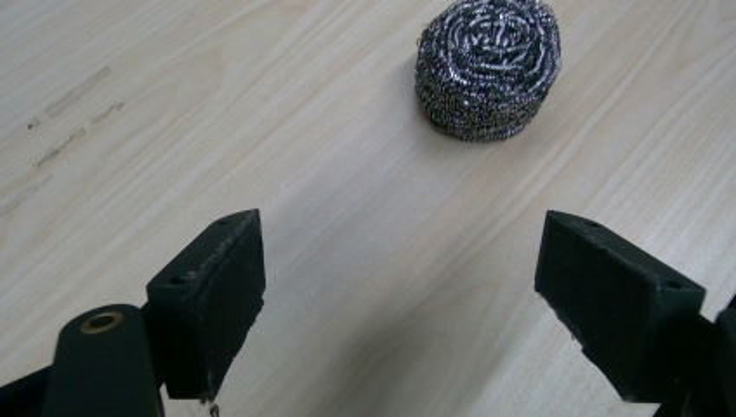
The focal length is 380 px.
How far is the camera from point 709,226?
151mm

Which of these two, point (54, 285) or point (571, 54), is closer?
point (54, 285)

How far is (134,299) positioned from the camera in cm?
16.0

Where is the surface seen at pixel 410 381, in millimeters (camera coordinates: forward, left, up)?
(141, -16, -65)

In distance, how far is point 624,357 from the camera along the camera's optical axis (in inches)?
2.79

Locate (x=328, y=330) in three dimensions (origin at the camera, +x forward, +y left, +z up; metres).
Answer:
(0.150, 0.016, -0.048)

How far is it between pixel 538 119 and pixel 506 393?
118 millimetres

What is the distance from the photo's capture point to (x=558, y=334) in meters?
0.142

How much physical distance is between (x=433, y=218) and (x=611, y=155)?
0.084m

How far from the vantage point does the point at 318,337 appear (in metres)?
0.149

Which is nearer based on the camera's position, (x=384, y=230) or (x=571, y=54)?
(x=384, y=230)

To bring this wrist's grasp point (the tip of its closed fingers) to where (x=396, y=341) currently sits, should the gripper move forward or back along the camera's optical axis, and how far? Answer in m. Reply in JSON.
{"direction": "forward", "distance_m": 0.033}

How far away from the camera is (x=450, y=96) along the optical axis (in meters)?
0.147

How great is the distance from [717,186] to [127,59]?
0.292 m

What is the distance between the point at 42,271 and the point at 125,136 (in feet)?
0.236

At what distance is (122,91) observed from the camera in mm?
198

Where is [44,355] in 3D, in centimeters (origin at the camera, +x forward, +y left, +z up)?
(15.5, 13.4, -6.1)

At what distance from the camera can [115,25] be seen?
0.215 m

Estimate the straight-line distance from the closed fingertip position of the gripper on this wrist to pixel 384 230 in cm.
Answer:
4.8

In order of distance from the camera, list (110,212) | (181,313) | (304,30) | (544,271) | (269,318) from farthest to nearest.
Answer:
(304,30), (110,212), (269,318), (544,271), (181,313)

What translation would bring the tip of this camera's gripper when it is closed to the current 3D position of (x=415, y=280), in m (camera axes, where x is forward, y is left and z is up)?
(0.040, -0.010, -0.022)

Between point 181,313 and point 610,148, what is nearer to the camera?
point 181,313

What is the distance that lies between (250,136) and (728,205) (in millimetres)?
209

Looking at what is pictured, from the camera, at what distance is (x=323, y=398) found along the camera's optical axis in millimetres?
142

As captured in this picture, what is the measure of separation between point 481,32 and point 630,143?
0.086 metres

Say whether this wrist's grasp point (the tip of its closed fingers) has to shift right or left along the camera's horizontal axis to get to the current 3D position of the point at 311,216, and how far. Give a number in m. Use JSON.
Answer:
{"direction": "left", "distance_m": 0.034}

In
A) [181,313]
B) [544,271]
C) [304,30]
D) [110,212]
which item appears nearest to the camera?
[181,313]
